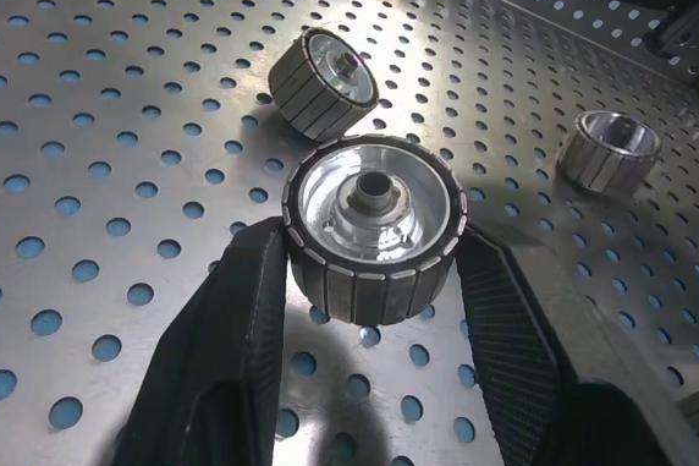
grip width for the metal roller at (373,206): 3.5 cm
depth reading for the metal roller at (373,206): 9.4 cm
